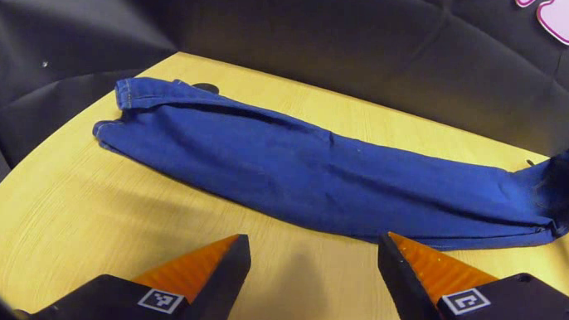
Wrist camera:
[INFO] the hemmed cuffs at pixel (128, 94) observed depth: 29 cm
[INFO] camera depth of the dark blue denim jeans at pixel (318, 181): 33 cm
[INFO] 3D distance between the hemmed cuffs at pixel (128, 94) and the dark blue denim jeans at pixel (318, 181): 27 cm
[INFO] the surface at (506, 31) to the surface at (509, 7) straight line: 5 cm
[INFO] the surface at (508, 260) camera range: 28 cm
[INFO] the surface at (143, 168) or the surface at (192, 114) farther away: The surface at (192, 114)
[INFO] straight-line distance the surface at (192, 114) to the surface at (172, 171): 10 cm
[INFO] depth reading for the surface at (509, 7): 24 cm
